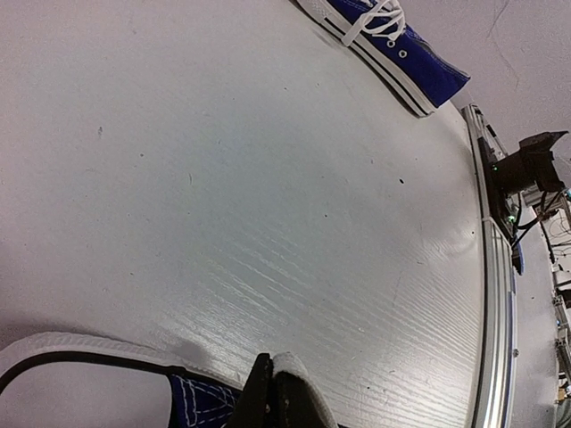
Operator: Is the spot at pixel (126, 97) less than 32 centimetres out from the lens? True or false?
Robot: True
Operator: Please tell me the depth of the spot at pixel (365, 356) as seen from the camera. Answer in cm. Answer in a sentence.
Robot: The camera is separated from the spot at pixel (365, 356) by 16.2 centimetres.
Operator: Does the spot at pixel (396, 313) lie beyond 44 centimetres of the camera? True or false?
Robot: False
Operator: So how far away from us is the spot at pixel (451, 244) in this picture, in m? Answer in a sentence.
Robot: The spot at pixel (451, 244) has a depth from the camera of 0.273 metres.
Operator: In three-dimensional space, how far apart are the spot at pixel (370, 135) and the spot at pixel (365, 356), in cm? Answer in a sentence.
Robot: The actual distance between the spot at pixel (370, 135) and the spot at pixel (365, 356) is close to 18.0 centimetres.
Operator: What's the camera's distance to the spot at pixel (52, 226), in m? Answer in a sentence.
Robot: The distance between the lens and the spot at pixel (52, 226) is 0.100 metres.
